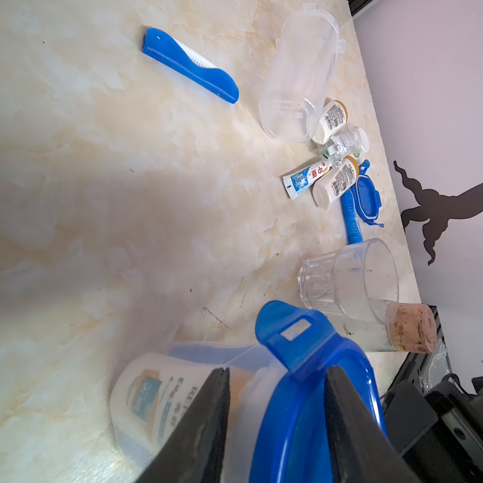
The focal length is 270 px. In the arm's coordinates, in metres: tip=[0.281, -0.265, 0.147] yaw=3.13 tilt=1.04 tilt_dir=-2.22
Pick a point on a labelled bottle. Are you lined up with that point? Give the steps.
Labelled bottle: pixel (152, 397)
Where the gripper would land if lowered straight down: (274, 384)
Offset right in the picture: about -0.008 m
Offset up in the picture: about -0.016 m
Picture right, in the arm's axes = (cos(yaw), sin(yaw)) = (cos(3.13), sin(3.13)) = (-1.000, 0.012)
Picture up, in the arm's axes = (-sin(yaw), cos(yaw)) = (-0.012, -1.000)
Move = offset right * picture right + offset up * picture up = -0.008 * (-1.000, 0.012) + (-0.016) * (-0.012, -1.000) = (0.008, 0.016) m
Target = tip + move = (0.281, -0.265) + (0.008, 0.016) = (0.289, -0.249) m
Distance to move = sqrt(0.008^2 + 0.016^2) = 0.018 m
Lined up (within 0.02 m)? 0.018 < 0.02, so yes
